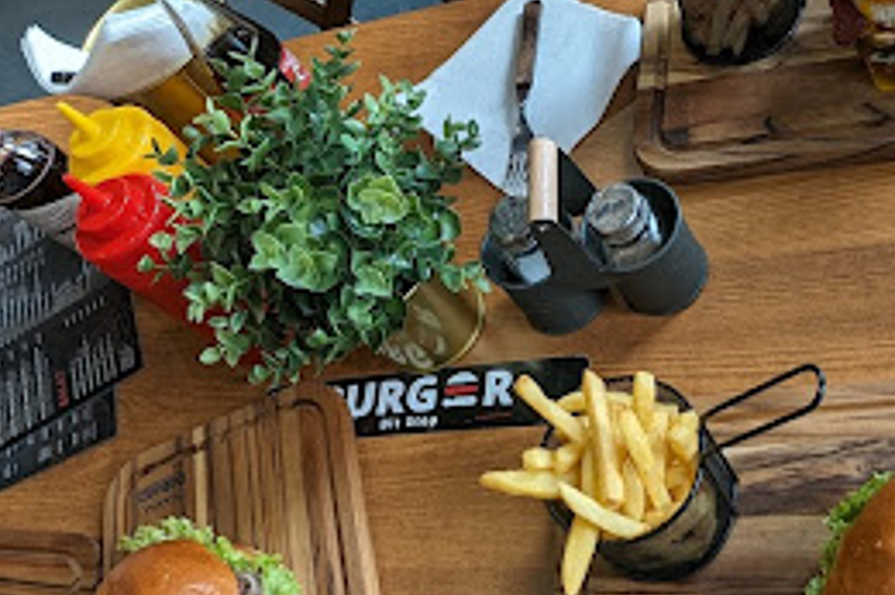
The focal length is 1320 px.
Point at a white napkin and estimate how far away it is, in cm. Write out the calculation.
Position in the image: (555, 73)
Endpoints: (432, 125), (638, 22)
Size in the image = sqrt((638 - 432)^2 + (125 - 22)^2) = 230 px
Actual size ≈ 13.8 cm
Depth = focal length * actual size / size in the image = 1320 * 13.8 / 230 = 79.2 cm
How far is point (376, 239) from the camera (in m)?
0.62
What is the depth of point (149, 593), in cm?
59.1
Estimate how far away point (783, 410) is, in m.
0.62
